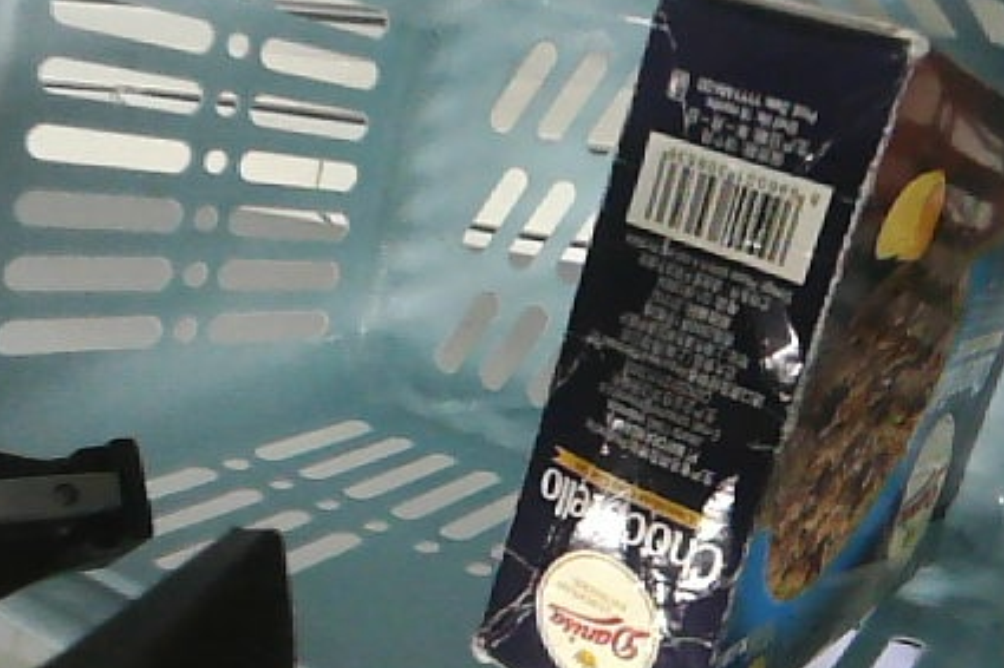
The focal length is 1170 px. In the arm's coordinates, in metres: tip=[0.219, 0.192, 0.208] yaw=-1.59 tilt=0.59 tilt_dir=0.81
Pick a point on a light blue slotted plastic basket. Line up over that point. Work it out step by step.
Light blue slotted plastic basket: at (277, 60)
Where the gripper would land: (999, 443)
Offset right in the image: about -0.194 m
Offset up in the image: about 0.106 m
Image right, in the arm's axes = (cos(yaw), sin(yaw)) = (cos(-1.59), sin(-1.59)) = (-0.019, -1.000)
Image up, in the arm's axes = (-sin(yaw), cos(yaw)) = (1.000, -0.019)
Move = offset right * image right + offset up * image up = -0.194 * (-0.019, -1.000) + 0.106 * (1.000, -0.019) = (0.110, 0.192) m
Target = tip + move = (0.219, 0.192) + (0.110, 0.192) = (0.329, 0.384) m
Length of the move = sqrt(0.110^2 + 0.192^2) = 0.221 m
Already lined up (within 0.02 m)? 0.221 >= 0.02, so no
